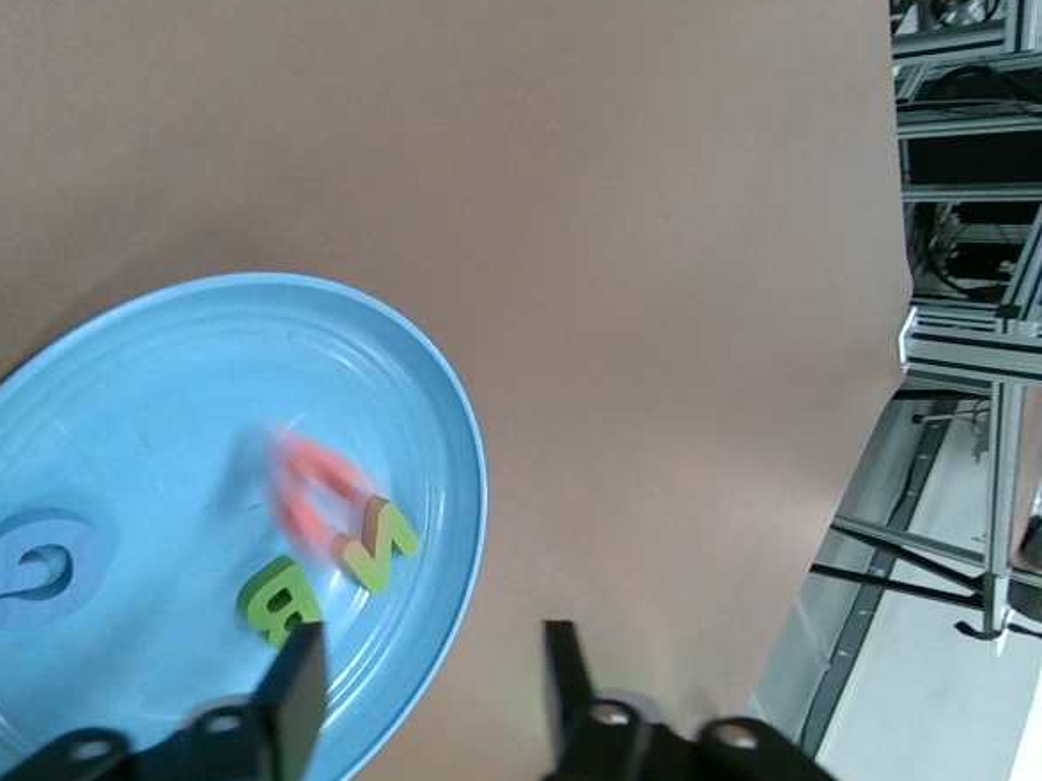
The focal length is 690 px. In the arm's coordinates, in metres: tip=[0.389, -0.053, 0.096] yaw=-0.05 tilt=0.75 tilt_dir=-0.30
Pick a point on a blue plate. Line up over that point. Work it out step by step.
Blue plate: pixel (121, 493)
Spot straight below the gripper: (244, 518)
Offset right in the picture ≈ -0.037 m
Offset up in the picture ≈ 0.021 m
Picture right, in the arm's axes = (cos(yaw), sin(yaw)) = (cos(-0.05), sin(-0.05)) = (0.999, -0.050)
Picture up, in the arm's axes = (-sin(yaw), cos(yaw)) = (0.050, 0.999)
Move = offset right × picture right + offset up × picture up = -0.037 × (0.999, -0.050) + 0.021 × (0.050, 0.999) = (-0.036, 0.023) m
Goal = tip + move = (0.389, -0.053) + (-0.036, 0.023) = (0.353, -0.030) m
Distance to move = √((-0.036)² + 0.023²) = 0.043 m
Lined up to begin with (within 0.02 m)? 0.043 ≥ 0.02, so no
